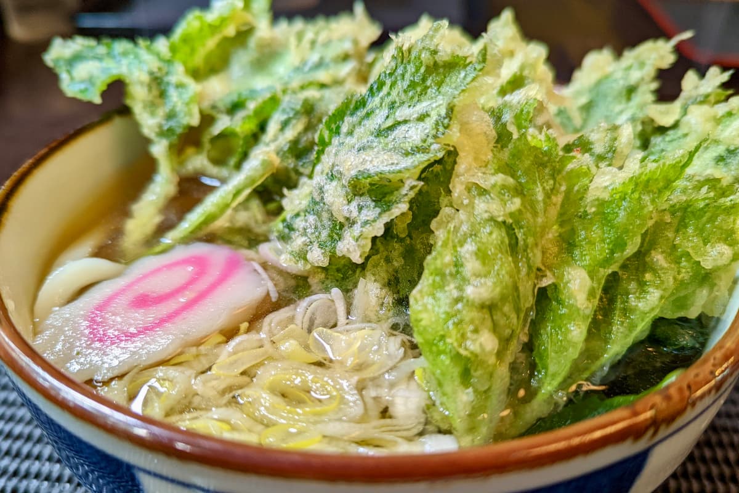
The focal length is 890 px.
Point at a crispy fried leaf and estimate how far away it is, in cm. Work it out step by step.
Pixel: (484, 262)
Endpoints: (455, 433), (517, 93)
Size in pixels = sqrt((517 - 455)**2 + (433 - 93)**2) = 346 px
True size ~ 6.5 cm
Distance = focal length * true size / size in pixels = 890 * 6.5 / 346 = 16.7 cm
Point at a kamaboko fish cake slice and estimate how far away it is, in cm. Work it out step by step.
Pixel: (151, 312)
Endpoints: (38, 352), (260, 270)
Size in pixels = sqrt((260 - 38)**2 + (352 - 270)**2) = 237 px
True size ~ 5.2 cm
Distance = focal length * true size / size in pixels = 890 * 5.2 / 237 = 19.5 cm
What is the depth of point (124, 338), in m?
0.188
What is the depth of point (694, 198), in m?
0.179
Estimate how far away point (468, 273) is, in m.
0.165
